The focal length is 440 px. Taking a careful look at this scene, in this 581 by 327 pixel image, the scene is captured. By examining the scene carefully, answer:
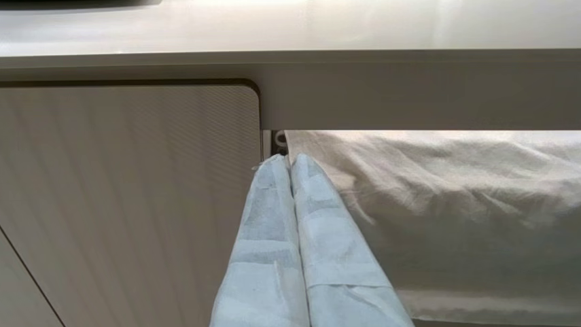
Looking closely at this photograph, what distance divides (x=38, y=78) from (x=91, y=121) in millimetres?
75

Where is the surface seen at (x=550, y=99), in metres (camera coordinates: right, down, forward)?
(0.287, -0.070, 0.521)

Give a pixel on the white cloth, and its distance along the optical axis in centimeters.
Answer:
[495, 215], 79.2 centimeters

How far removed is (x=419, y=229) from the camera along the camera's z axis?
0.806 m

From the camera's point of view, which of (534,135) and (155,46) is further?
(534,135)

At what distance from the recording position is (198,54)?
473mm

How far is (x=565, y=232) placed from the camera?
0.793 metres

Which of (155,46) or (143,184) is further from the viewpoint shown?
(143,184)

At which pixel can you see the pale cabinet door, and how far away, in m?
(87, 215), 0.622 m

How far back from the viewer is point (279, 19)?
1.767 feet

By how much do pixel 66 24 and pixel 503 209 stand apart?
73.6cm

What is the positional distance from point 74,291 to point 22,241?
0.143 m

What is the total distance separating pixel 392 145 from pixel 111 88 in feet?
1.687

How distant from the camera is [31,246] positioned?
669mm

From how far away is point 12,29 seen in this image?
525mm

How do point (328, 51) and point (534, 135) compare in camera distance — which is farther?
point (534, 135)

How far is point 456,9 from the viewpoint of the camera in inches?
22.06

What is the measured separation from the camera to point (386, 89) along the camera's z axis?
0.509 m

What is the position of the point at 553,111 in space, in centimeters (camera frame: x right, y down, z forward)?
(29.7, -5.8, 53.2)
